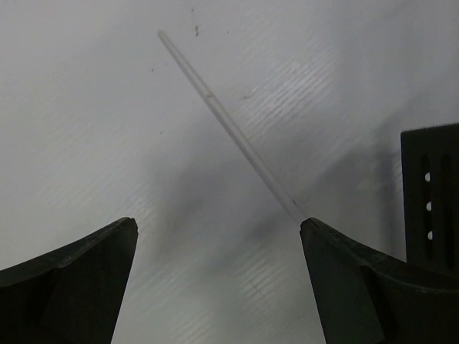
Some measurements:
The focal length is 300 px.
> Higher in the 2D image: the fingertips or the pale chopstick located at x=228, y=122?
The pale chopstick located at x=228, y=122 is higher in the 2D image.
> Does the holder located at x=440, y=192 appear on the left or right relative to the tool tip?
The answer is right.
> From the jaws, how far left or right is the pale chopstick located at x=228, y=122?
It comes to 0.5 centimeters to the right.
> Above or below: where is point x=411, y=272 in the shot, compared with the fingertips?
In the shot, point x=411, y=272 is below the fingertips.
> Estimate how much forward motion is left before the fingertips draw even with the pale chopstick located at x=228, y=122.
Close to 7.0 centimeters.
